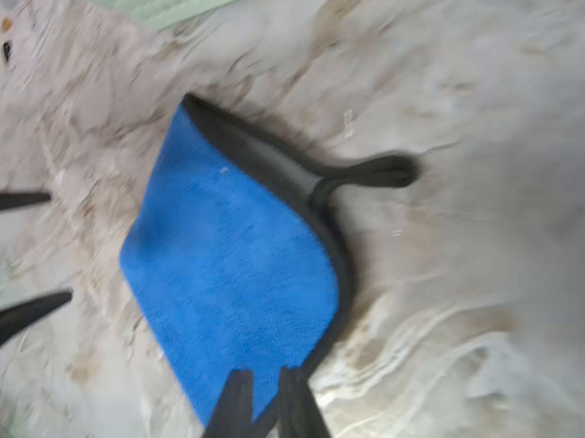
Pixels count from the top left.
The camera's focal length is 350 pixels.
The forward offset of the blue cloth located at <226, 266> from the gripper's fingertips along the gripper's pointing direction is 114 mm.
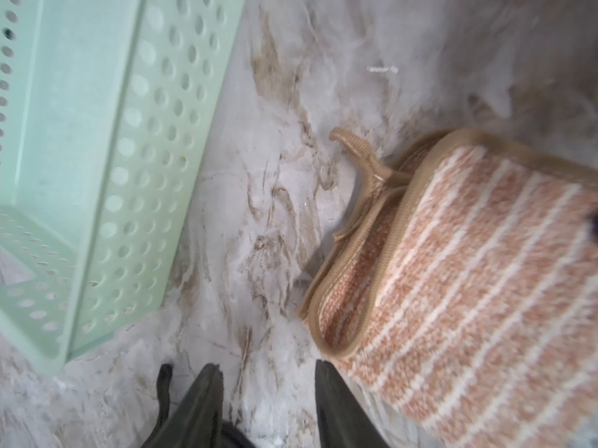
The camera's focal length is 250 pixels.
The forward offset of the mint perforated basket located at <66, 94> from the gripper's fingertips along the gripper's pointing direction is 191 mm.
